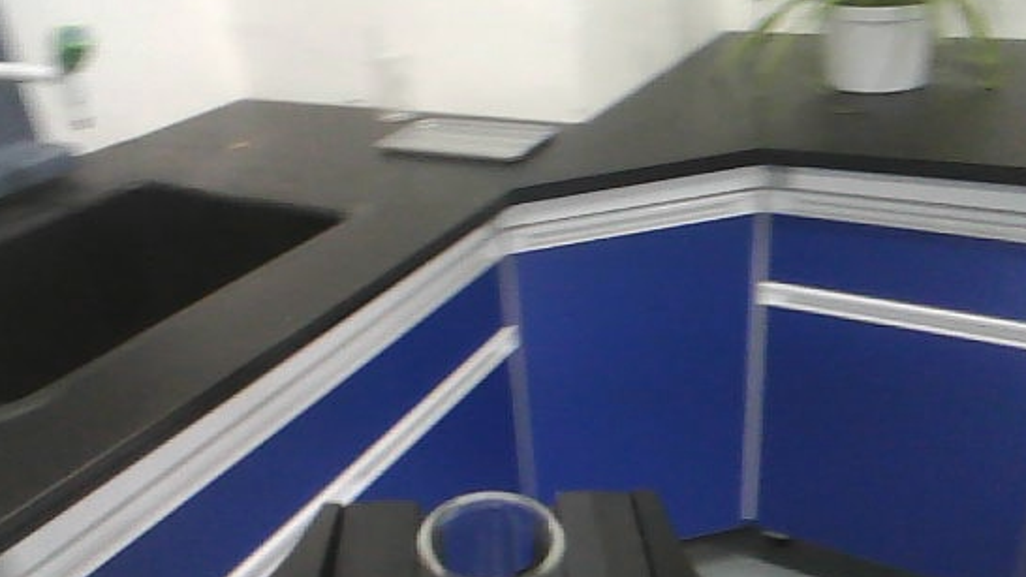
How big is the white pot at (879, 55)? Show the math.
Physical size ~ 12.3 cm
Edge pixels: (879, 8), (879, 93)
Apparent size = 93 - 8 = 85 px
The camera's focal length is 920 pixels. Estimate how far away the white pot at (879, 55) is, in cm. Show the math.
Distance from the camera = focal length * physical size / apparent size = 920 * 12.3 / 85 = 133.1 cm
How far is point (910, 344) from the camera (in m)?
1.296
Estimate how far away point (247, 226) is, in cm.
123.7
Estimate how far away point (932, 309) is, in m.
1.255
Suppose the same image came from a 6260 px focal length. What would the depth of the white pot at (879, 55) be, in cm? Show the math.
Distance from the camera = focal length * physical size / apparent size = 6260 * 12.3 / 85 = 905.9 cm
